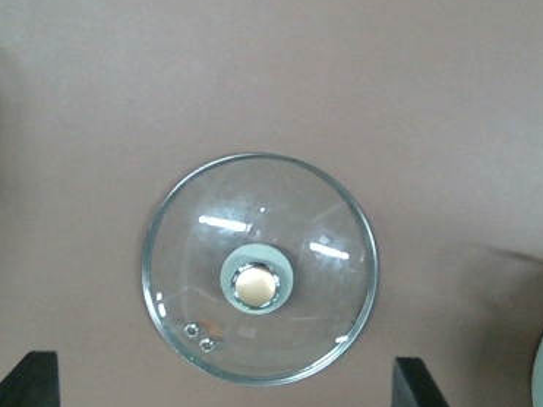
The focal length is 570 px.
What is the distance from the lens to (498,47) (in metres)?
0.561

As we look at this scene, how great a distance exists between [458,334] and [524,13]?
0.332 metres

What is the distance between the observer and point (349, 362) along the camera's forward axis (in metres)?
0.601

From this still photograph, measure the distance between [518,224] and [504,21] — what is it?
0.206 metres

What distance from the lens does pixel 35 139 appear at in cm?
57.6

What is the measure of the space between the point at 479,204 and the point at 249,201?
9.20 inches

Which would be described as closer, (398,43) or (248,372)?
(398,43)

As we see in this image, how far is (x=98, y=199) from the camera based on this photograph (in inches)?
22.94

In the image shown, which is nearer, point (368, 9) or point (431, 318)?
point (368, 9)

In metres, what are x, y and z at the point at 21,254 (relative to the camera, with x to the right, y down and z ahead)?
(-0.262, 0.052, 0.590)

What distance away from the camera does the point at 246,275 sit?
20.88 inches

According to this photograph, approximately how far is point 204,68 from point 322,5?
0.441 feet

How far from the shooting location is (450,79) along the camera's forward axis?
56.5 cm

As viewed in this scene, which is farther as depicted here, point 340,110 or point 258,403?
point 258,403

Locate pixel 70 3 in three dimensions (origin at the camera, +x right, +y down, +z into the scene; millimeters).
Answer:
(-203, -202, 559)

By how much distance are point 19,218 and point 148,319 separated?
170 millimetres

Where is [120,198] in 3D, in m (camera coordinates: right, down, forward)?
(-0.155, -0.006, 0.582)

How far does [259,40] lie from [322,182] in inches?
6.16

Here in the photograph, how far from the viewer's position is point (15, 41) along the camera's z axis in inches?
22.19

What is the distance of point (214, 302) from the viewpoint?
59.2 centimetres

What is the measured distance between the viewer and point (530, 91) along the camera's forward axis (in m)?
0.566
